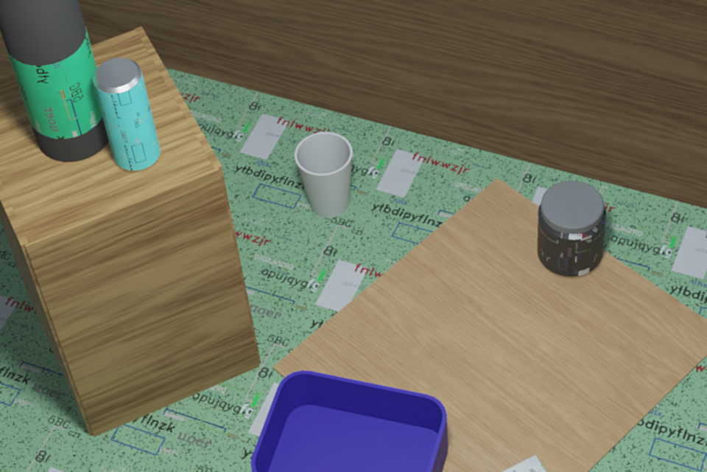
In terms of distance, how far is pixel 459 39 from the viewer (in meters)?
3.741

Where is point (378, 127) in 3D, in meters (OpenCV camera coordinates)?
(0.037, -0.157, 2.408)

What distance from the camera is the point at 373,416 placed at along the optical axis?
208.8 cm

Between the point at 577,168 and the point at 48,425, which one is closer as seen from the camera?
the point at 48,425

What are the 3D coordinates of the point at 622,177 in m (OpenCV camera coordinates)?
(0.563, -0.122, 3.452)

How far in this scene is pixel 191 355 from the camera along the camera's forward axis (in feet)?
6.807

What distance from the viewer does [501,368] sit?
83.71 inches

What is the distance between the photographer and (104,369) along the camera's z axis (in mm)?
2018

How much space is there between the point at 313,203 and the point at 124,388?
1.311 feet

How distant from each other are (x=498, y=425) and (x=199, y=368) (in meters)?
0.386

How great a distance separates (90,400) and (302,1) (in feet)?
6.459

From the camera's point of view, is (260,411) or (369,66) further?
(369,66)

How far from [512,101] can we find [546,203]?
1.479 metres

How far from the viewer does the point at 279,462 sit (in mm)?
2058

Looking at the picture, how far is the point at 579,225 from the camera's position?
2.130 m

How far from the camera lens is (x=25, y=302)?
7.389 ft

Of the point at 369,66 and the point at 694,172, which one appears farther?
the point at 369,66
